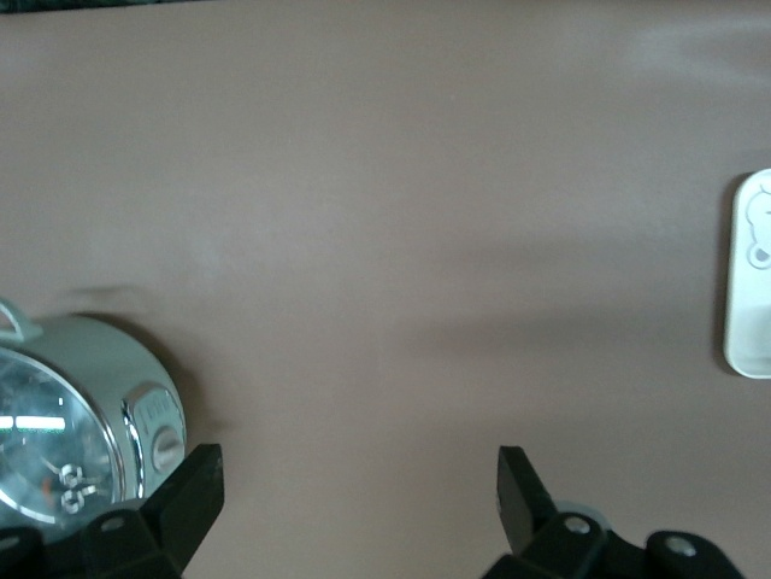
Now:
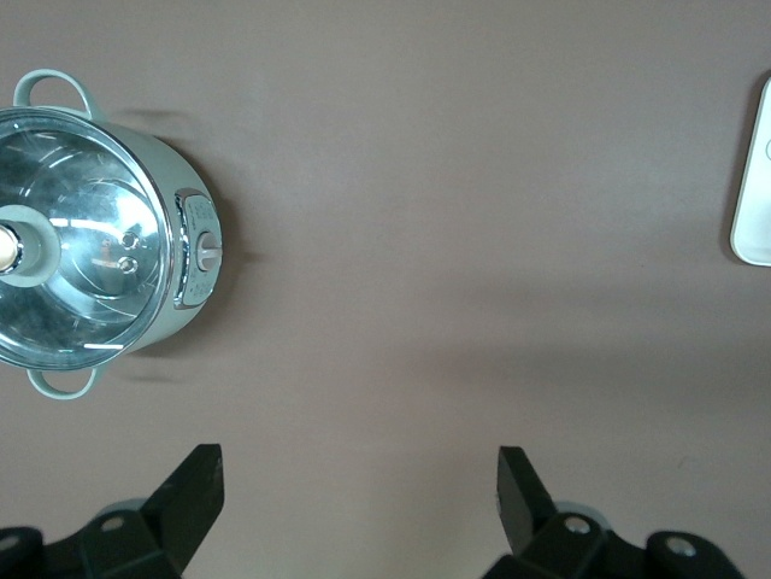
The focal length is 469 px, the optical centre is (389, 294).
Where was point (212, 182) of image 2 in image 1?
[169, 353]
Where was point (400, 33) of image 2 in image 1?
[348, 181]
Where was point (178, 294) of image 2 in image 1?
hidden
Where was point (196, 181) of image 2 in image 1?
[149, 366]
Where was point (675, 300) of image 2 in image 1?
[674, 421]
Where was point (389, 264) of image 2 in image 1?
[365, 417]
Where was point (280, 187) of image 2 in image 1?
[241, 351]
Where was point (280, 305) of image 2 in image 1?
[255, 471]
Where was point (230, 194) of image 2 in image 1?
[190, 363]
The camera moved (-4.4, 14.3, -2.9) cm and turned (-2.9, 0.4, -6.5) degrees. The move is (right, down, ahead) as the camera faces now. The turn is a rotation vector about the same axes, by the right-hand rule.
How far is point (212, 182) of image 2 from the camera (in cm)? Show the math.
Same point in image 1: (169, 353)
Lens distortion: small
With the camera's turn undone = (169, 353) rotated by (2.9, -0.4, 6.5) degrees = (162, 304)
Parallax in y = 304 - 182 = 122 px
Pixels from centre = 304 - 294 = 10 px
Depth = (focal length * move down - pixels from centre * move ahead) / parallax = (469 * 14.3 - 10 * (-2.9)) / 122 = (6706.7 - (-29)) / 122 = 6735.7 / 122 = 55.2 cm
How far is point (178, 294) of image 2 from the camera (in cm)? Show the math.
Same point in image 1: hidden, so can't triangulate
Depth by eye ≈ 45.4 cm
